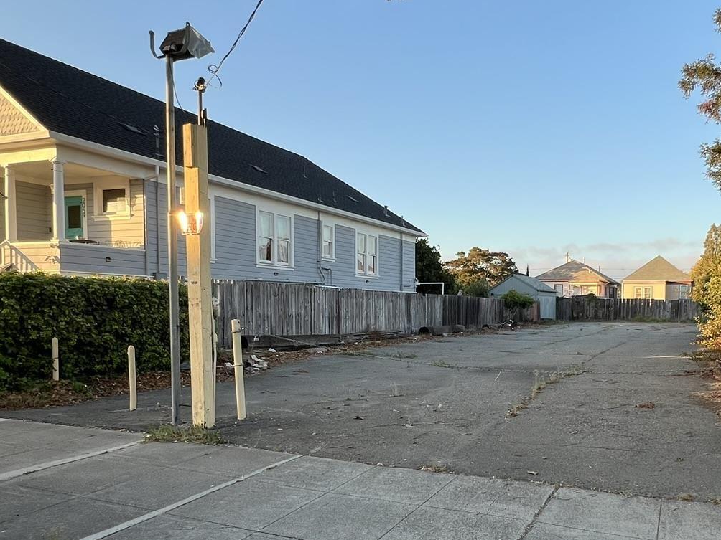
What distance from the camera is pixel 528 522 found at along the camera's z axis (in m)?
4.11

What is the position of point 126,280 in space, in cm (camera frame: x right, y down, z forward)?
(-412, 33, 1274)

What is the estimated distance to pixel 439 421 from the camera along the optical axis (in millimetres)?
7719

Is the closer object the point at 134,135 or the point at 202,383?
the point at 202,383

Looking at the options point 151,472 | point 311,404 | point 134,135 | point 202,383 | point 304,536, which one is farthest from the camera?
point 134,135

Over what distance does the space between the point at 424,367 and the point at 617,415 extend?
6.83 metres

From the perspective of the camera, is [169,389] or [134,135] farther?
[134,135]

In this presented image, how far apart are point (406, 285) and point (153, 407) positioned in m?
20.8

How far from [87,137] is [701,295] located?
16.4 m

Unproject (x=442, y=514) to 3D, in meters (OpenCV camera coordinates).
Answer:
(0.61, 1.83, 4.37)

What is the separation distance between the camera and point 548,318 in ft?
160

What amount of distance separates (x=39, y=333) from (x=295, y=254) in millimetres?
11817

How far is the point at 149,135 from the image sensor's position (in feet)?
64.2

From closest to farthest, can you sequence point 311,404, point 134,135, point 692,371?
point 311,404, point 692,371, point 134,135

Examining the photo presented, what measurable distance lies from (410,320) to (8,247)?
13.8 metres

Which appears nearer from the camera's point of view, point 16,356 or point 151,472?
point 151,472

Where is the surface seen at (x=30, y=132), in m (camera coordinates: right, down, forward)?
(-7.13, -2.92, 16.46)

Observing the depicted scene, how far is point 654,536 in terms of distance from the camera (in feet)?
12.1

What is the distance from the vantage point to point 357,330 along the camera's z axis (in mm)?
21478

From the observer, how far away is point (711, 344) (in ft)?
46.5

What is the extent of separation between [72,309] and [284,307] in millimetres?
7314

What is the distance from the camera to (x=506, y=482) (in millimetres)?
5038

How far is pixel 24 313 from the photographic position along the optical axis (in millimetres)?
10637
